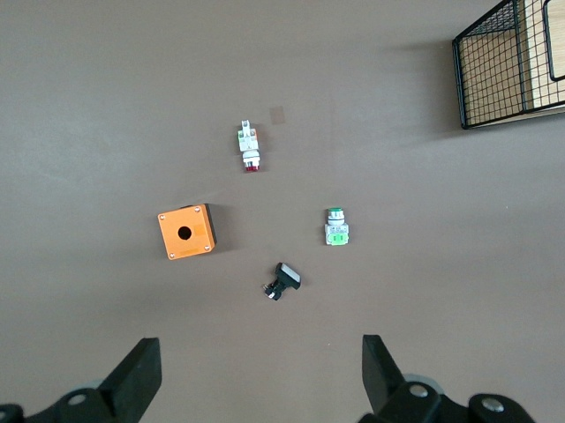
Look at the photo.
The orange box near (187, 228) appears at a camera distance of 21.8 inches.
The orange box near (187, 228) is approximately 3.1 inches in width.
